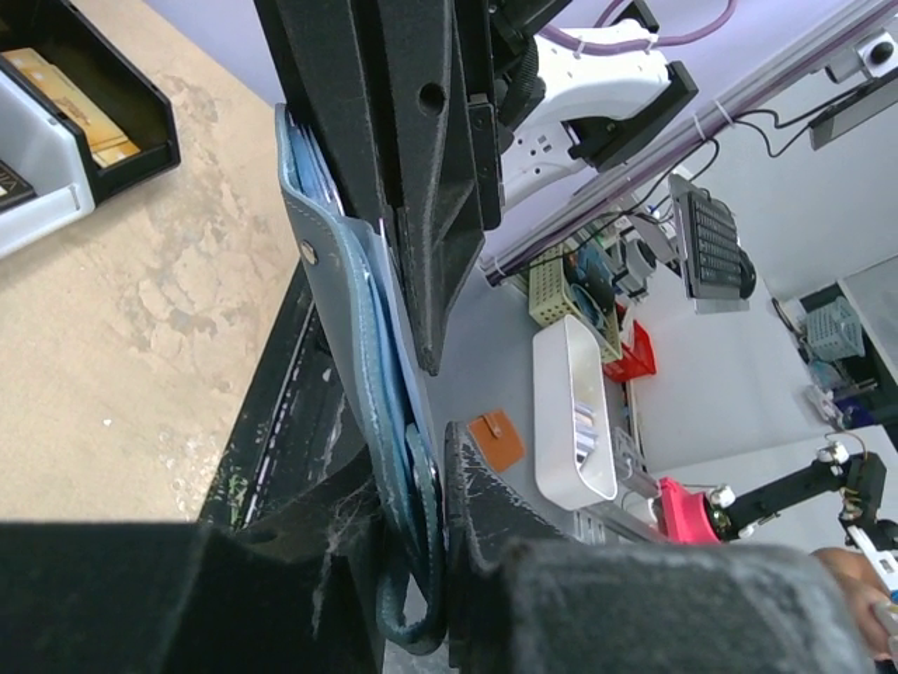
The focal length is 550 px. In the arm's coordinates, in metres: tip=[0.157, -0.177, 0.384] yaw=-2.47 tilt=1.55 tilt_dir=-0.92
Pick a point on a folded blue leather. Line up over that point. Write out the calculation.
Folded blue leather: pixel (352, 281)
Going straight down, the gripper lands at: (51, 653)
Gap right in the picture: about -0.047 m, after correcting for the viewing angle (in raw pixels, the point is right of the landing spot)
Gap up in the picture: about -0.001 m
Picture right, in the arm's axes = (cos(yaw), sin(yaw)) = (cos(-2.47), sin(-2.47)) = (-0.783, -0.622)
Picture up, in the arm's axes = (-sin(yaw), cos(yaw)) = (0.622, -0.783)
Move = gap right * picture right + gap up * picture up = -0.047 * (-0.783, -0.622) + (-0.001) * (0.622, -0.783) = (0.036, 0.030) m
Goal = tip + move = (0.157, -0.177) + (0.036, 0.030) = (0.193, -0.147) m
Distance to move = sqrt(0.036^2 + 0.030^2) = 0.047 m
Lined up already (within 0.02 m)? 0.047 >= 0.02, so no
